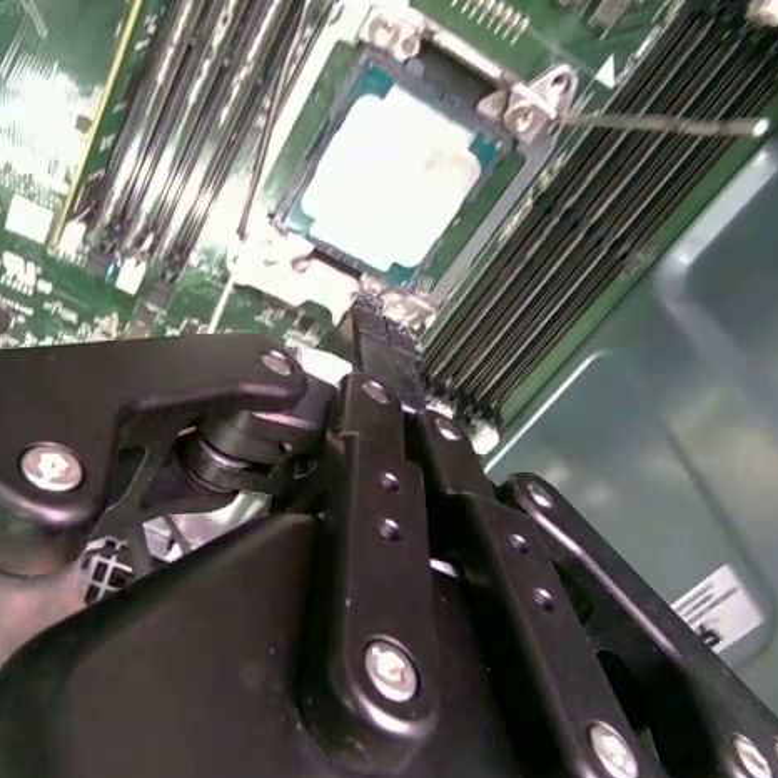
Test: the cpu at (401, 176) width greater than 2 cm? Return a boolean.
True
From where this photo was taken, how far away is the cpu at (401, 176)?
The camera is 195 mm from the cpu at (401, 176).
